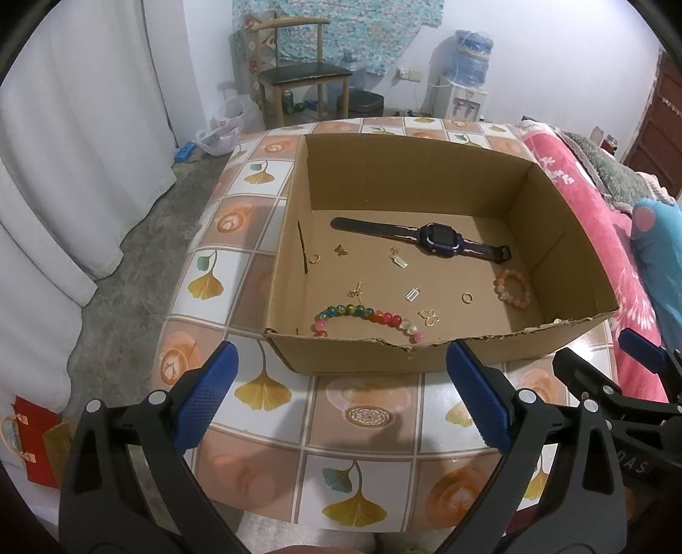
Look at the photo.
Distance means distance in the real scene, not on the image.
Q1. The point at (510, 369) from the point at (471, 139), distance?
A1. 47.3 cm.

Q2. The point at (364, 85) from the point at (361, 51), distance?
A2. 24.8 cm.

Q3. The point at (195, 470) from the point at (465, 237), distance?
A3. 40.0 cm.

Q4. I'd like to know which is nearer the camera: the point at (465, 237) or the point at (361, 51).
A4. The point at (465, 237).

Q5. Next: depth of the point at (364, 85) minus depth of the point at (510, 369).
A5. 117.1 cm.

Q6. Estimate how far from the lens the point at (471, 139) is.
A6. 46.8 cm.

Q7. The point at (195, 470) is how far from the camera?
A7. 15.6 cm.

